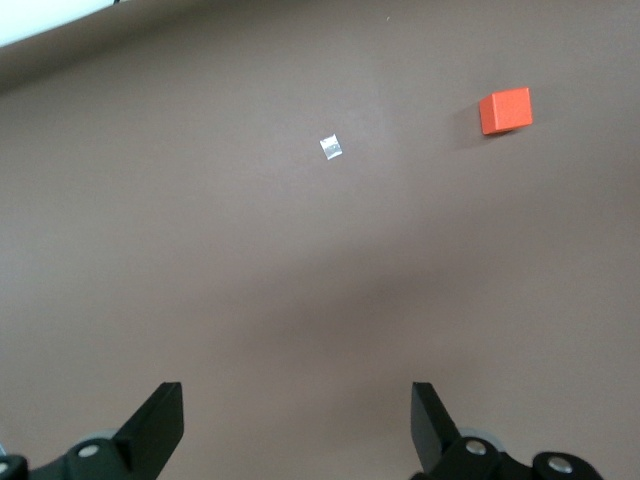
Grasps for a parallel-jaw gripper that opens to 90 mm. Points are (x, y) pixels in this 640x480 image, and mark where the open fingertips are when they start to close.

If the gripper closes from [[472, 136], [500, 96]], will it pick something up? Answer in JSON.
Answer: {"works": false, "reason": "finger_hits_object"}

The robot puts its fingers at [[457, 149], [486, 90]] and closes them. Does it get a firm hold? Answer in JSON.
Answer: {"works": false, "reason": "slips"}

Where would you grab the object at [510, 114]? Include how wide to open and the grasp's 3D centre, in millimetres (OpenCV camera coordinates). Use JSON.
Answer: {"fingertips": [[495, 81], [499, 145]], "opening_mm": 87, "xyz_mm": [244, -183, 539]}

